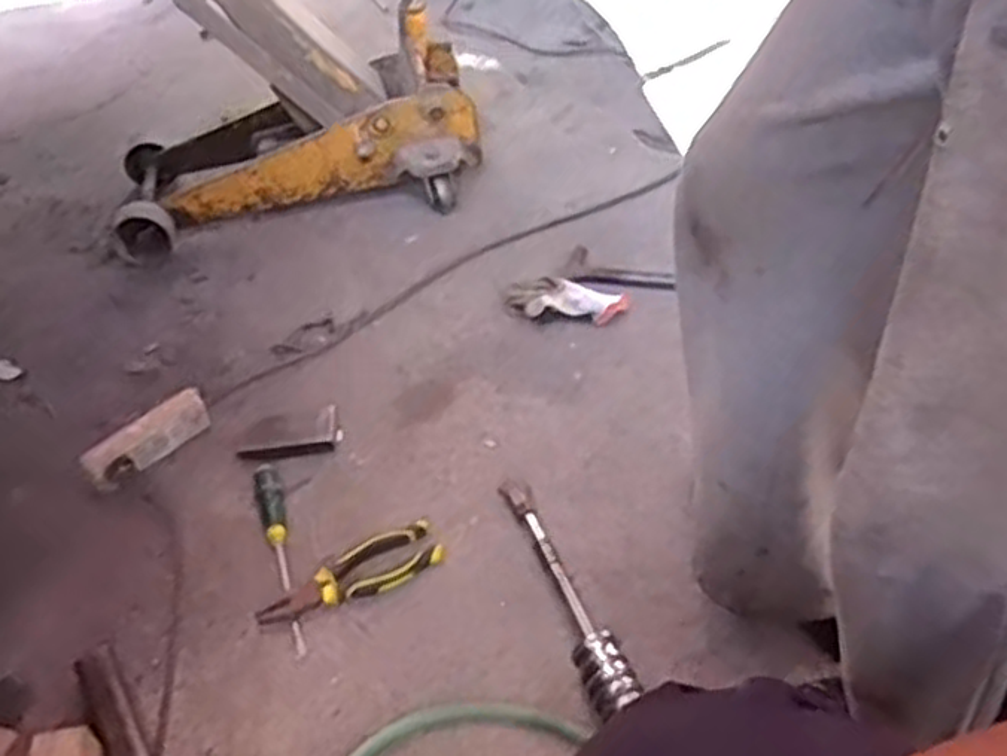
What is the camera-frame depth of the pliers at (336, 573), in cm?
98.8
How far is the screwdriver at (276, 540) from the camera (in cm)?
102.2
